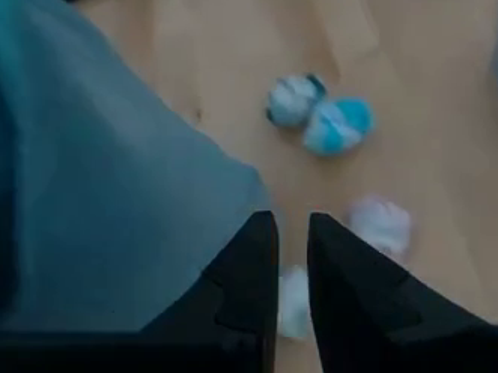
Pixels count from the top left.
(1) Is the pink wad left or right of the robot hand?
(1) left
(2) right
Solution: 2
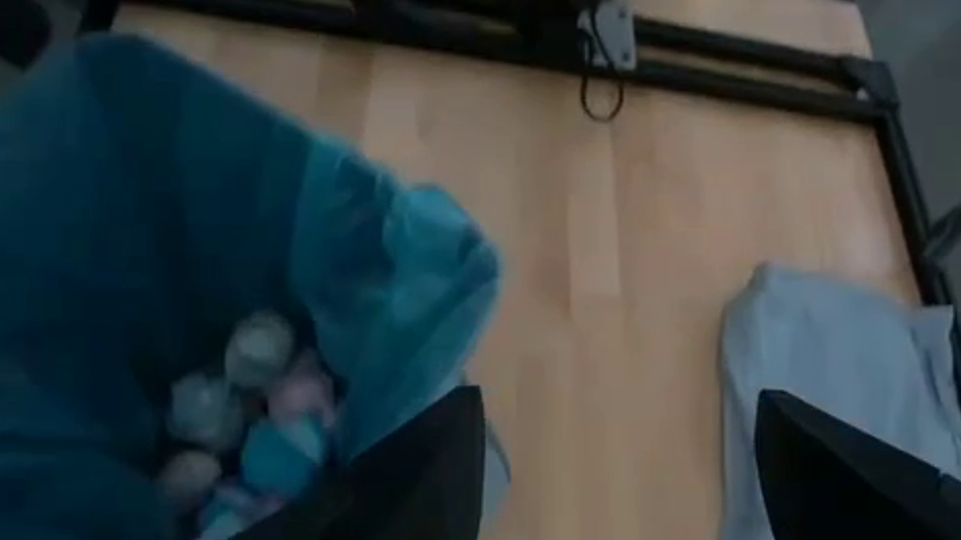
(2) Is the bag at pixel [250, 409] left or right of the robot hand?
(1) left
(2) right
Solution: 1
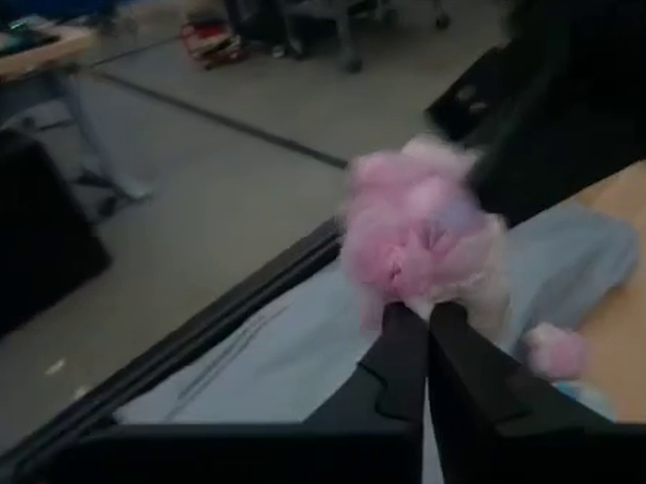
(3) Is the pale grey-blue plastic bag at pixel [281, 344] left or right of the robot hand?
(1) right
(2) left
Solution: 2
